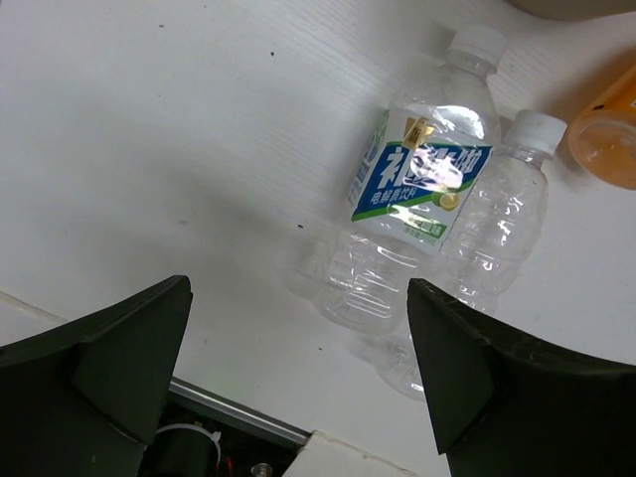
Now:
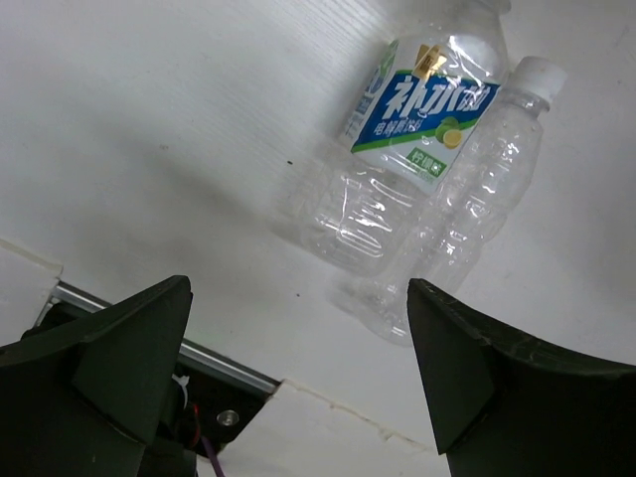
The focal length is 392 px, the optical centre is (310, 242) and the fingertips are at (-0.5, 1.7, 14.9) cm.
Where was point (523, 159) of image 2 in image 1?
[528, 211]
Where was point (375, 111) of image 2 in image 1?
[370, 181]
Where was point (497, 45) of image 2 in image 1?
[485, 109]
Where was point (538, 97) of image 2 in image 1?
[537, 150]
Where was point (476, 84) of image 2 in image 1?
[467, 149]
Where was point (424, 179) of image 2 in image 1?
[425, 241]
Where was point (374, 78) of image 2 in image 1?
[371, 145]
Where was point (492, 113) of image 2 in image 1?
[490, 169]
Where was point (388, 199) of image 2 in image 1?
[391, 262]
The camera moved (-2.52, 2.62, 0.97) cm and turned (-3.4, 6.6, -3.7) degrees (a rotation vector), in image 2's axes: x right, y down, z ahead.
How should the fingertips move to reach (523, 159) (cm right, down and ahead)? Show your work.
Same point in image 1: (528, 211)
Lens distortion: small
Without the rotation = (528, 211) rotated by (3.4, -6.6, 3.7) degrees = (475, 202)
Shift in x = 475 - 523 = -48 px
Pixels from centre = 475 - 310 = 165 px
Depth = (focal length * move right - pixels from centre * move ahead) / shift = (392 * (-2.52) - 165 * 0.97) / (-48) = (-987.84 - 160.05) / (-48) = -1147.89 / (-48) = 23.9 cm
Right of the camera ~ 13.1 cm
Down from the camera ~ -5.1 cm
From the fingertips = (right, down, depth) - fingertips = (13.1, -5.1, 23.9) - (-0.5, 1.7, 14.9) = (13.6, -6.8, 9.0) cm
Is that point where the fingertips would close? no
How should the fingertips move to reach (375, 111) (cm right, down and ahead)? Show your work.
Same point in image 1: (370, 181)
Lens distortion: small
Without the rotation = (370, 181) rotated by (3.4, -6.6, 3.7) degrees = (329, 160)
Shift in y = 160 - 111 = 49 px
Pixels from centre = 160 - 242 = -82 px
Depth = (focal length * move down - pixels from centre * move ahead) / shift = (392 * 2.62 - (-82) * 0.97) / 49 = (1027.04 - (-79.54)) / 49 = 1106.58 / 49 = 22.6 cm
Right of the camera = (x - centre x) * depth / focal length = (375 - 310) * 22.6 / 392 = 3.7 cm
Down from the camera = (y - centre y) * depth / focal length = (111 - 242) * 22.6 / 392 = -7.6 cm
From the fingertips = (right, down, depth) - fingertips = (3.7, -7.6, 22.6) - (-0.5, 1.7, 14.9) = (4.2, -9.3, 7.7) cm
Is that point where the fingertips would close? no
